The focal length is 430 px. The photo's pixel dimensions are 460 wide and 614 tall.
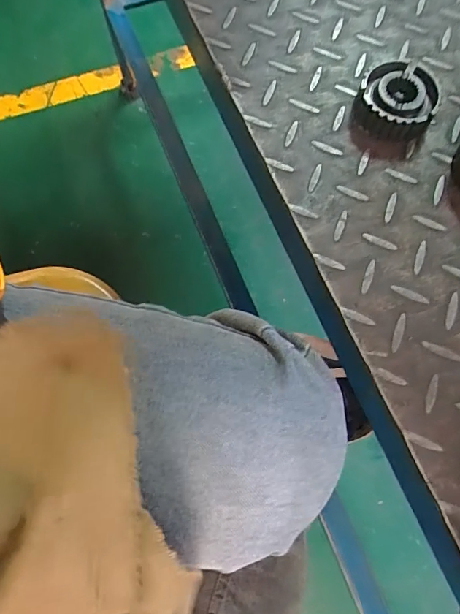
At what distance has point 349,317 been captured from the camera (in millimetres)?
266

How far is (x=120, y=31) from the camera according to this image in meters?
0.888

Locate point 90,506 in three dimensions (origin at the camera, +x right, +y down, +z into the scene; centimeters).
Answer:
(-3.9, 5.6, 11.9)

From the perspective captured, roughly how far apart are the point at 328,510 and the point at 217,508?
0.517 metres

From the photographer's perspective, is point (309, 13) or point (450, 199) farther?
point (309, 13)

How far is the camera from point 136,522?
0.123 m

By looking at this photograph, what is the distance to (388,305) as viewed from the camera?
269 millimetres

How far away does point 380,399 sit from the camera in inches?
10.03

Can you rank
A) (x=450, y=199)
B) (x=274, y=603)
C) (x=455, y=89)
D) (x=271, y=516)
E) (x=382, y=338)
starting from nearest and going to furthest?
(x=271, y=516) → (x=382, y=338) → (x=450, y=199) → (x=455, y=89) → (x=274, y=603)

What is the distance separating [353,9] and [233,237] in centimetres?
70.2

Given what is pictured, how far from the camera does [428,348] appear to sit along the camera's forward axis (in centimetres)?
26.1

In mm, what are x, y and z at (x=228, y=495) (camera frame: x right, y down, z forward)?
(-1, 76, 172)

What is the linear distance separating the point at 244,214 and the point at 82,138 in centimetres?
50.2

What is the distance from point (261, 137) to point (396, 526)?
82.2 centimetres

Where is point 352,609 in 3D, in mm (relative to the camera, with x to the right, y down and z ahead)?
(224, 554, 783)

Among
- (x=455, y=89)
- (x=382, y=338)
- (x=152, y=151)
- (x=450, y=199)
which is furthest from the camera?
(x=152, y=151)

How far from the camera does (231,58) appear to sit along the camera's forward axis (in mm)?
327

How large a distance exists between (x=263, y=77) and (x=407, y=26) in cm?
12.9

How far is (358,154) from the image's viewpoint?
1.000 feet

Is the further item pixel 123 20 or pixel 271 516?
pixel 123 20

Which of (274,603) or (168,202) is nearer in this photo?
(274,603)

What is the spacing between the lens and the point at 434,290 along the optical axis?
0.273m

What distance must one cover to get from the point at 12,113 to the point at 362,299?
1.198 metres
